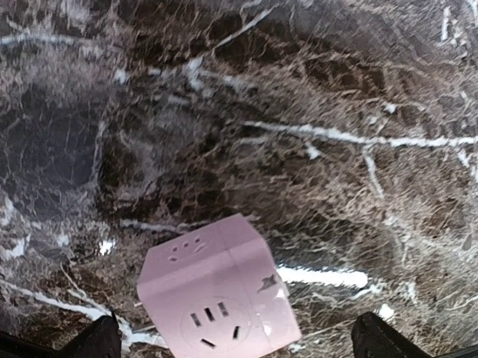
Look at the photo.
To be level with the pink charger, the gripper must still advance 25 millimetres.
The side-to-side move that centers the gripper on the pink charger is 11 millimetres left.
